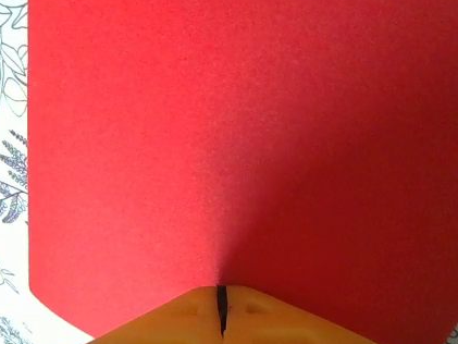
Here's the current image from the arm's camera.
Compared with the fingertips, the red sheet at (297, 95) sits off to the side by 1.2 cm to the right.
In the camera picture, the jaws need to travel toward the red sheet by going up.
The picture puts the red sheet at a depth of 6.9 cm.
